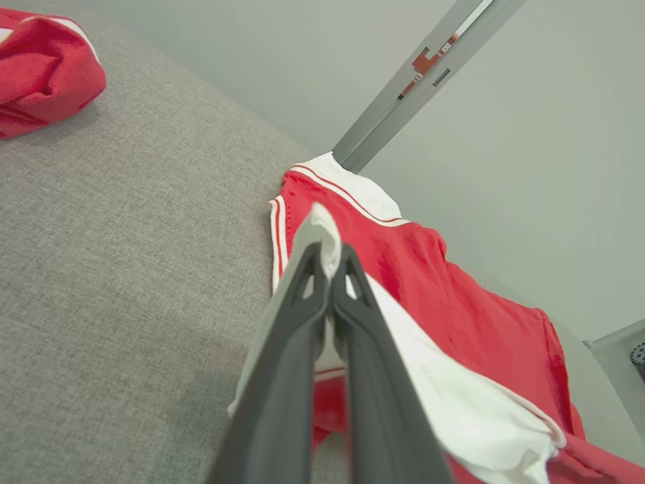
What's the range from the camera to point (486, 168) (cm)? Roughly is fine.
Looks like 72 centimeters.

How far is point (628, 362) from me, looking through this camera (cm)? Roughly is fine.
Roughly 226 centimeters.

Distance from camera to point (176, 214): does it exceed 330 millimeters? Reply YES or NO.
NO

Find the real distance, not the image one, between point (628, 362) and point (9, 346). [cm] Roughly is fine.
Straight line: 308 centimeters.

